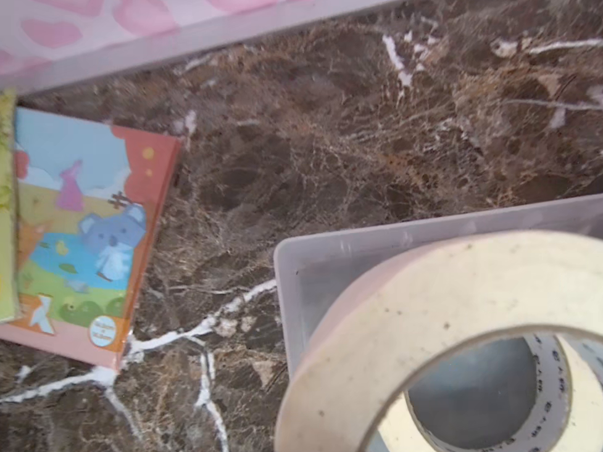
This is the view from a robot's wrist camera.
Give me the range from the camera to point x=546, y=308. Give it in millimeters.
Close to 83 mm.
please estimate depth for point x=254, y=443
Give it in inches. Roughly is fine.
Roughly 10 in.
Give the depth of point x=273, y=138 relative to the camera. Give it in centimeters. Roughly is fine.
About 29 cm.
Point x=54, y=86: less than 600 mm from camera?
Yes
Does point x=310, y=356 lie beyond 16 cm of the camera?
No
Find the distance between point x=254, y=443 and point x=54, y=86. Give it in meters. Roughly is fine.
roughly 0.28 m
